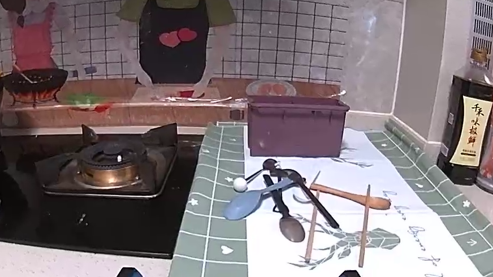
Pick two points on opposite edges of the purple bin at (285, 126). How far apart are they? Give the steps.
Actual size: about 18.7 cm
Opposite edges: (247, 125), (343, 127)
Size in the image = sqrt((343 - 247)^2 + (127 - 125)^2) = 96 px
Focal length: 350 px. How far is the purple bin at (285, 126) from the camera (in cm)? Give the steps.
Distance from the camera = focal length * actual size / size in the image = 350 * 18.7 / 96 = 68.2 cm
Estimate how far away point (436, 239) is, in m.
0.43
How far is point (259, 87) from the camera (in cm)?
80.0
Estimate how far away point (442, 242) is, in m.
0.42
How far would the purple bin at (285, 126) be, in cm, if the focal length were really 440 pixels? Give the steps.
Distance from the camera = focal length * actual size / size in the image = 440 * 18.7 / 96 = 85.7 cm
